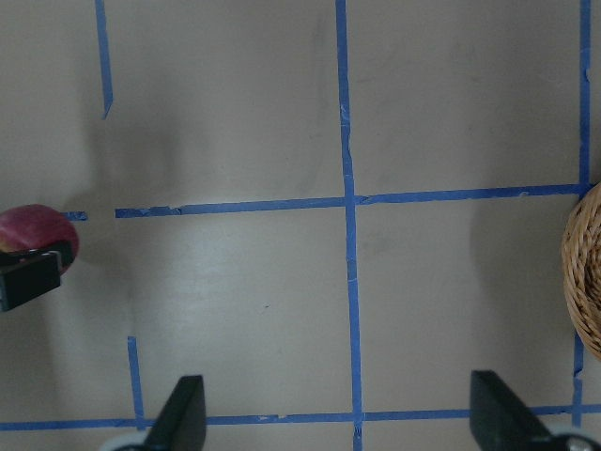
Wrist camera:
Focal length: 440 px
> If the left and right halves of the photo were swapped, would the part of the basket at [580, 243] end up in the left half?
Yes
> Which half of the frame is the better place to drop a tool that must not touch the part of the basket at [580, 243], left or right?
Left
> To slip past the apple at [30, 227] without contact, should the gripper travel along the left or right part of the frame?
Right
